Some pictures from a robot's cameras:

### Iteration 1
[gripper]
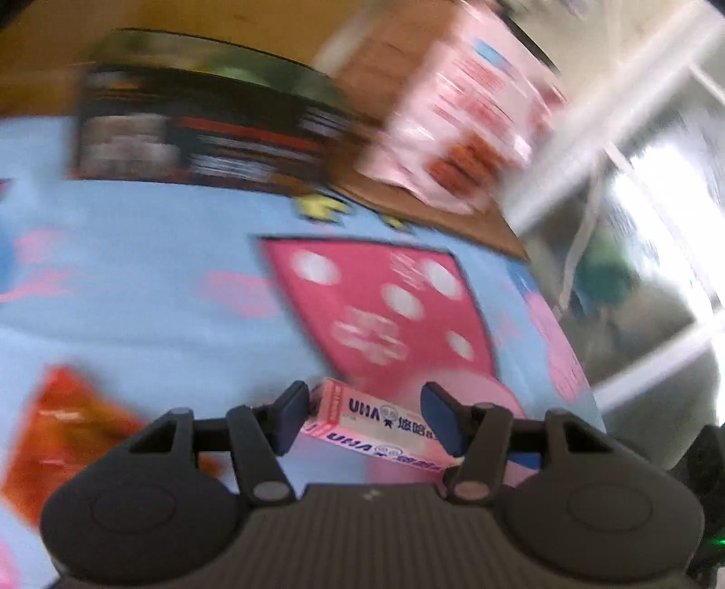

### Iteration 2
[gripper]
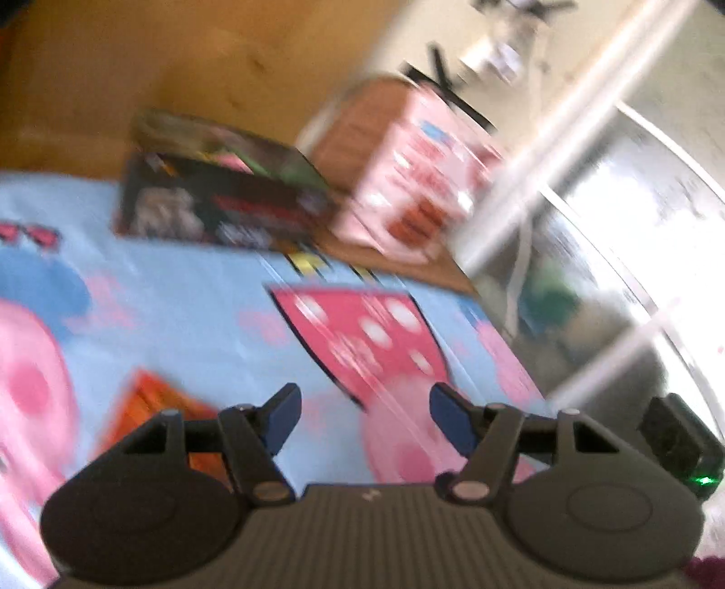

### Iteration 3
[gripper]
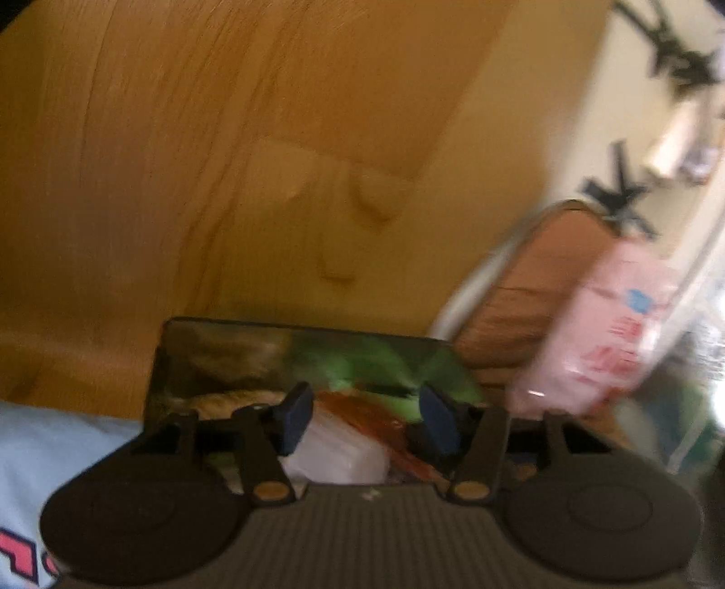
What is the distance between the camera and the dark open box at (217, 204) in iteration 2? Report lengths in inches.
10.0
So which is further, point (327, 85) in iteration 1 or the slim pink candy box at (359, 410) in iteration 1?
point (327, 85) in iteration 1

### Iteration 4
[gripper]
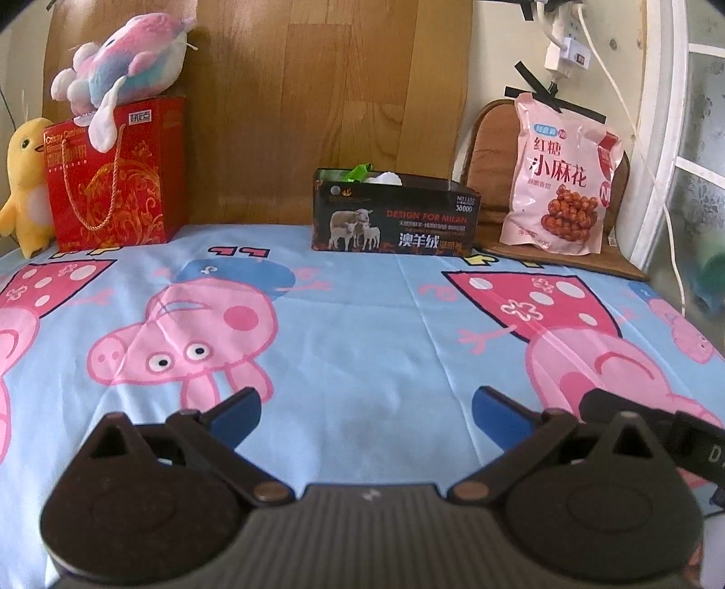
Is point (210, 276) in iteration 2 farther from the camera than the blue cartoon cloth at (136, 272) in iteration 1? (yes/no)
Yes.
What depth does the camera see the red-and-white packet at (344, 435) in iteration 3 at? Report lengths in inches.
5.8
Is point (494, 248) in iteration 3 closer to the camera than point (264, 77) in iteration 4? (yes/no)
Yes.
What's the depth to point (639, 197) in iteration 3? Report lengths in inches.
10.2
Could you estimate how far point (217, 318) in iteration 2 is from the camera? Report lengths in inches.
9.4
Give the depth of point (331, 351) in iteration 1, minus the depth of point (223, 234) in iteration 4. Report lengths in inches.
-8.8
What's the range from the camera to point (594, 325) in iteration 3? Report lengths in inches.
8.8
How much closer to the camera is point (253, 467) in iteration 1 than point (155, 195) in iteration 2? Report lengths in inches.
5.9
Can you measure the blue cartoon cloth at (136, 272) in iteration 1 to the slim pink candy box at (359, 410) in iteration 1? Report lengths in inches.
5.2
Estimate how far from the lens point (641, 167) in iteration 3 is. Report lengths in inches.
9.0
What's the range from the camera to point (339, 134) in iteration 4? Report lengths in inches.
17.3
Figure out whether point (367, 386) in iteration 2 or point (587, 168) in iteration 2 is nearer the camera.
point (367, 386) in iteration 2
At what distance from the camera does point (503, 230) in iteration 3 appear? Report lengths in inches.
8.4
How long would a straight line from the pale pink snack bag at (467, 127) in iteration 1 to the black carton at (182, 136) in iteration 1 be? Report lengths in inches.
10.2
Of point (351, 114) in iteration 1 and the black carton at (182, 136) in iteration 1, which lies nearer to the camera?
black carton at (182, 136) in iteration 1
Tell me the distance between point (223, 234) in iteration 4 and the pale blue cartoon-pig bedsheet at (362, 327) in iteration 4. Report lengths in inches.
10.4
